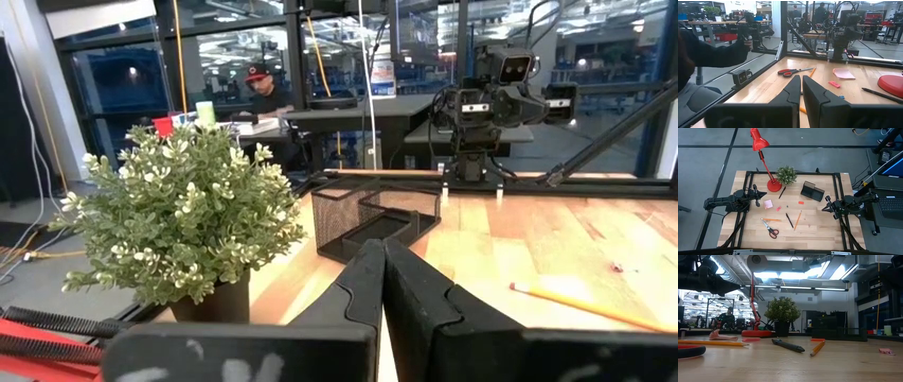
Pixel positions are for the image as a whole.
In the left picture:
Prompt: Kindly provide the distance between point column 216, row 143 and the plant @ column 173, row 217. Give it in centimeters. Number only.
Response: 7.5

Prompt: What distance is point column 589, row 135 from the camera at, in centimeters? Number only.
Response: 310.6

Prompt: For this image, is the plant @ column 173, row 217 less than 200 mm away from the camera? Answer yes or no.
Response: No.

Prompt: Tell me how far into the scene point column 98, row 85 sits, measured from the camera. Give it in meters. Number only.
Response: 3.738

